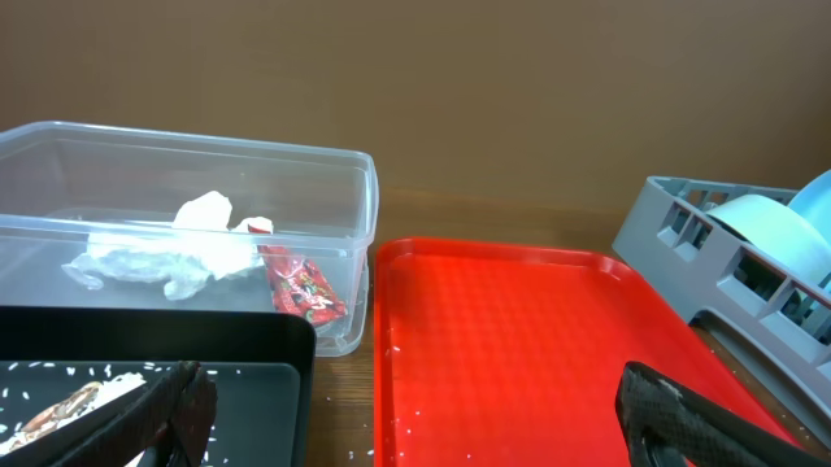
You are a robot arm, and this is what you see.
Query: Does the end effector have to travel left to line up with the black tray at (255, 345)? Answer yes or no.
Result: Yes.
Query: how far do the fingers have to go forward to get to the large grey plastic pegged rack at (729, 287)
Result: Around 262 millimetres forward.
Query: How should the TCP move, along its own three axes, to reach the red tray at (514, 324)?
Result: The hand-frame displacement from the fingertips to the red tray at (514, 324) is 90 millimetres to the right, 174 millimetres down and 243 millimetres forward.
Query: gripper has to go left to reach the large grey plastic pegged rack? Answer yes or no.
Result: No.
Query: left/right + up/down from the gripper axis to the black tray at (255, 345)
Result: The sideways and vertical offset from the gripper's axis to the black tray at (255, 345) is 116 millimetres to the left and 132 millimetres down.
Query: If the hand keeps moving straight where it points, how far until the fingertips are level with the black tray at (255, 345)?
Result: About 165 millimetres, forward only.
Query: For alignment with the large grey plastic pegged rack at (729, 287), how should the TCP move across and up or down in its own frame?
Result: Move 294 millimetres to the right and 145 millimetres down.
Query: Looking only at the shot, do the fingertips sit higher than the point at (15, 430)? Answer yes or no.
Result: Yes.
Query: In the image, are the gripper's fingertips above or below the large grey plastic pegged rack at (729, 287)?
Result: In the image, the gripper's fingertips are below the large grey plastic pegged rack at (729, 287).
